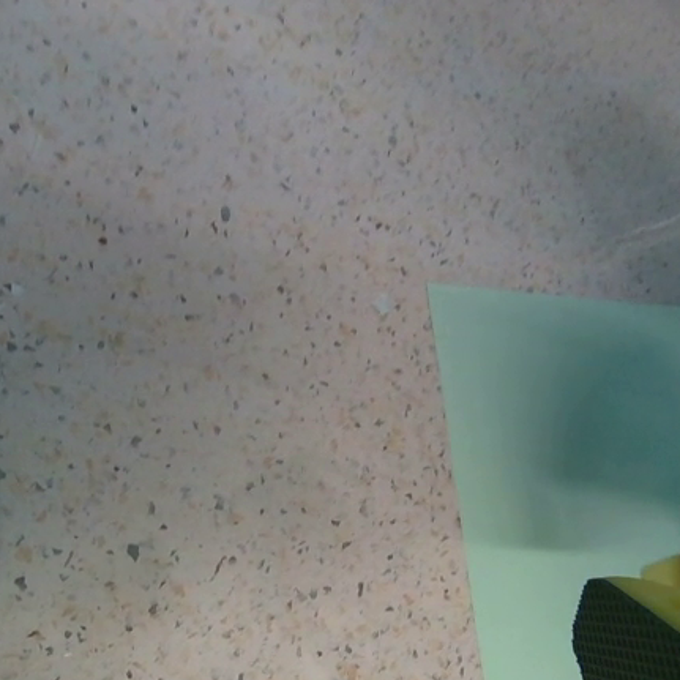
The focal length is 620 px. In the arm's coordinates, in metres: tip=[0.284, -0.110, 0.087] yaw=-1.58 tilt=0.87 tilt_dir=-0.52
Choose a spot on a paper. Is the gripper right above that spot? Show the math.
Paper: at (575, 474)
Spot straight below the gripper: (134, 576)
Gap right in the picture ≈ 0.179 m
Gap up in the picture ≈ 0.036 m
Picture right, in the arm's axes = (cos(yaw), sin(yaw)) = (cos(-1.58), sin(-1.58)) = (-0.009, -1.000)
Picture up, in the arm's axes = (-sin(yaw), cos(yaw)) = (1.000, -0.009)
Move = gap right × picture right + gap up × picture up = 0.179 × (-0.009, -1.000) + 0.036 × (1.000, -0.009) = (0.034, -0.179) m
Target = tip + move = (0.284, -0.110) + (0.034, -0.179) = (0.318, -0.289) m
Length of the move = √(0.034² + (-0.179)²) = 0.182 m
Lined up (within 0.02 m)? 0.182 ≥ 0.02, so no
